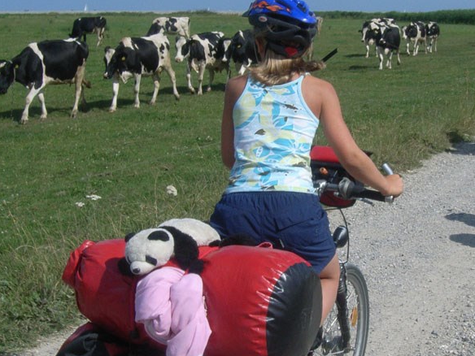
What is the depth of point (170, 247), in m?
2.56
